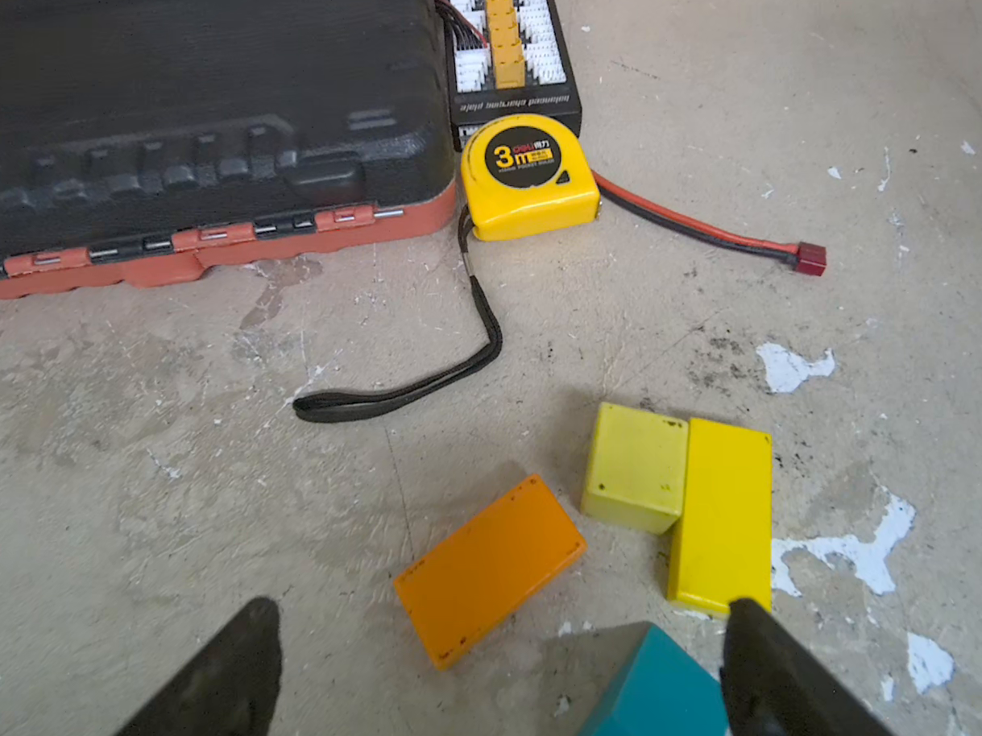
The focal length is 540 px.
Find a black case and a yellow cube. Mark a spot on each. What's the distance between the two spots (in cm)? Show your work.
Black case: at (108, 99), depth ≈ 22.8 cm
Yellow cube: at (636, 467), depth ≈ 17.3 cm
Offset in the image plane ≈ 24.6 cm
Depth offset = 22.8 - 17.3 = 5.5 cm
Total distance = √(offset in the image plane² + depth offset²) = √(24.6² + 5.5²) = 25.2 cm
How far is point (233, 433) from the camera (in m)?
0.215
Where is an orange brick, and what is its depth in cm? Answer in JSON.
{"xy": [489, 572], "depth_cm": 17.3}
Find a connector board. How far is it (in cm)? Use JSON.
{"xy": [508, 39], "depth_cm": 29.4}
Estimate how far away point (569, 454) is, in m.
0.205
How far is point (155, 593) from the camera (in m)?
0.188
